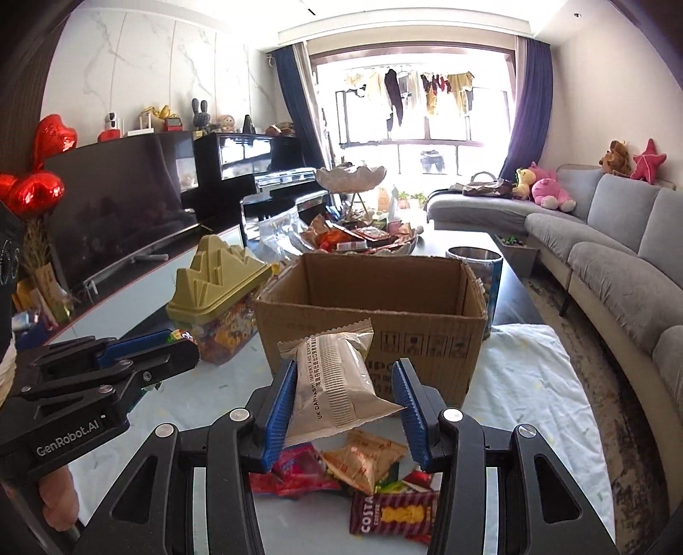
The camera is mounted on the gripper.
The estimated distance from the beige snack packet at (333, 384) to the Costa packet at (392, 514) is 18.2 cm.
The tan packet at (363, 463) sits 19.5 cm from the camera.
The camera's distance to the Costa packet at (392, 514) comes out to 16.7 cm.
